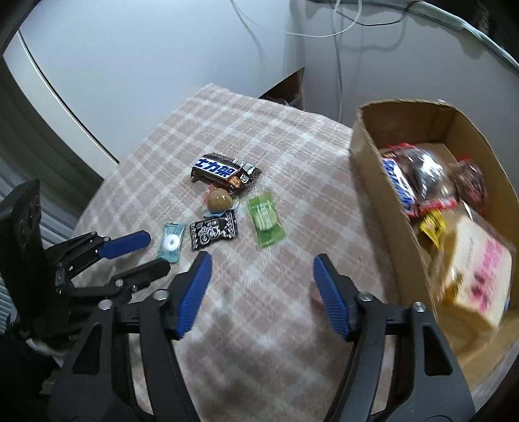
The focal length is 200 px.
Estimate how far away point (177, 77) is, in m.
0.30
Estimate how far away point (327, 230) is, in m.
0.17
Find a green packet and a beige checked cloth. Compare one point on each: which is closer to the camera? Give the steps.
Green packet: at (269, 230), depth ~ 17.5 cm
Beige checked cloth: at (262, 353), depth ~ 12.8 cm
Compare the depths: 12.8 < 17.5
Closer to the camera: beige checked cloth
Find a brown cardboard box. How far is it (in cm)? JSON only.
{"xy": [393, 122], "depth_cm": 16.1}
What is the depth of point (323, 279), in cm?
9.4
